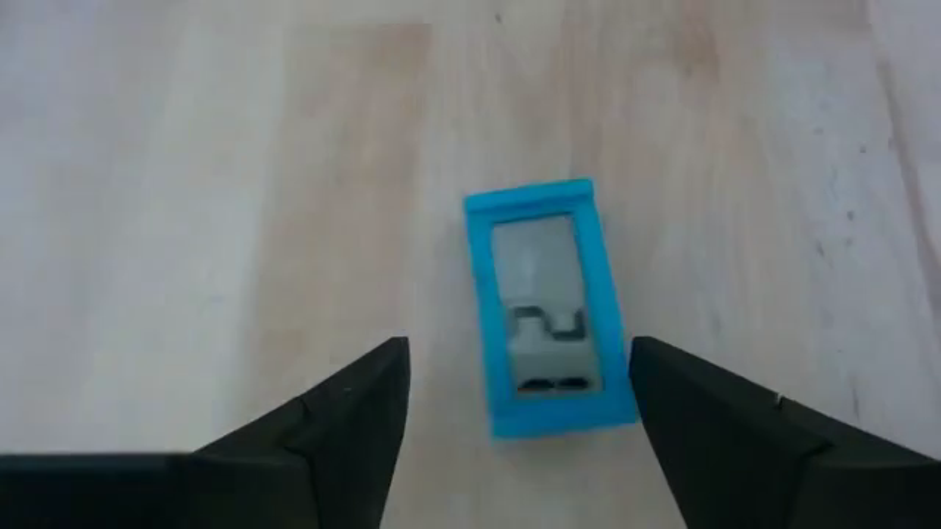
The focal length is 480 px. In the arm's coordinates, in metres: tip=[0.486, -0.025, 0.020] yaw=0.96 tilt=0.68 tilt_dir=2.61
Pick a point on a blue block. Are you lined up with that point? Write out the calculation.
Blue block: at (547, 306)
Spot straight below the gripper: (517, 358)
Gap right in the image ≈ 0.008 m
Gap up in the image ≈ 0.013 m
Image right, in the arm's axes = (cos(yaw), sin(yaw)) = (cos(0.96), sin(0.96)) = (0.574, 0.819)
Image up, in the arm's axes = (-sin(yaw), cos(yaw)) = (-0.819, 0.574)
Move = gap right × image right + gap up × image up = 0.008 × (0.574, 0.819) + 0.013 × (-0.819, 0.574) = (-0.006, 0.014) m
Goal = tip + move = (0.486, -0.025) + (-0.006, 0.014) = (0.480, -0.011) m
Distance to move = √((-0.006)² + 0.014²) = 0.015 m
Lined up (within 0.02 m)? 0.015 < 0.02, so yes
